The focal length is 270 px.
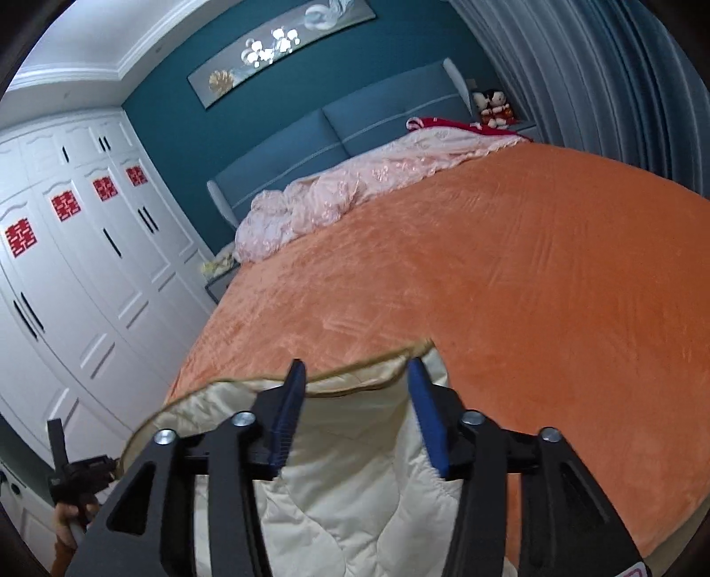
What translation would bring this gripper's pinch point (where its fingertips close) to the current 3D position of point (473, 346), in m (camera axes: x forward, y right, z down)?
(0.240, 0.167, 0.032)

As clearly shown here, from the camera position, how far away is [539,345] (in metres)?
0.31

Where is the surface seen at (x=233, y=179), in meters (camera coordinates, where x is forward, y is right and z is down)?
(1.682, -0.871, -0.849)

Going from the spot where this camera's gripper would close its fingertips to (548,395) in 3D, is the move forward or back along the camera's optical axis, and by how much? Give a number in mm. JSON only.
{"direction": "forward", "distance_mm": 120}

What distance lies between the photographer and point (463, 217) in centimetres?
70.5

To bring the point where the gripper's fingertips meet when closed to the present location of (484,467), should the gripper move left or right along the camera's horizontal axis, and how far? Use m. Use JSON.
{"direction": "right", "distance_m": 0.031}

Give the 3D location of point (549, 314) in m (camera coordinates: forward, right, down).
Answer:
(0.333, 0.283, 0.022)

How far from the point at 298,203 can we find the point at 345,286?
860 mm

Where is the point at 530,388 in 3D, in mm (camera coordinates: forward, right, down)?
(271, 208, 106)

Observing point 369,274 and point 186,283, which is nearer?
point 369,274

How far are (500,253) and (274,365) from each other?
54.2 centimetres

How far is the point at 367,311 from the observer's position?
1.893ft

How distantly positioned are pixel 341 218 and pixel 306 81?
1.14 metres

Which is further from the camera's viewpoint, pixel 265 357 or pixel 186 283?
pixel 186 283

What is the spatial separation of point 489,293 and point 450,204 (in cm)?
48.6

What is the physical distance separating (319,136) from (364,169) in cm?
53.4

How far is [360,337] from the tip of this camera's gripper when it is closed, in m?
0.39

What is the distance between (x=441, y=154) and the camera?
47.52 inches

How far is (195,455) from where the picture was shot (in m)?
0.06

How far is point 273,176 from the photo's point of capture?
1658 millimetres

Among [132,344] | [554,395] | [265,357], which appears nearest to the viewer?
[554,395]

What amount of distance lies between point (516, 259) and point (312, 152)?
1552 millimetres

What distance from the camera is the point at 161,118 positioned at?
57.98 inches

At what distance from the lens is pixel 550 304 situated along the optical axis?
34.3cm

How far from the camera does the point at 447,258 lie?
0.58 meters

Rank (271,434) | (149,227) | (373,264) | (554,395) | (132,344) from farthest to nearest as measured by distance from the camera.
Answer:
(149,227)
(132,344)
(373,264)
(554,395)
(271,434)

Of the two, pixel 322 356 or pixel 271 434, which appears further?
pixel 322 356
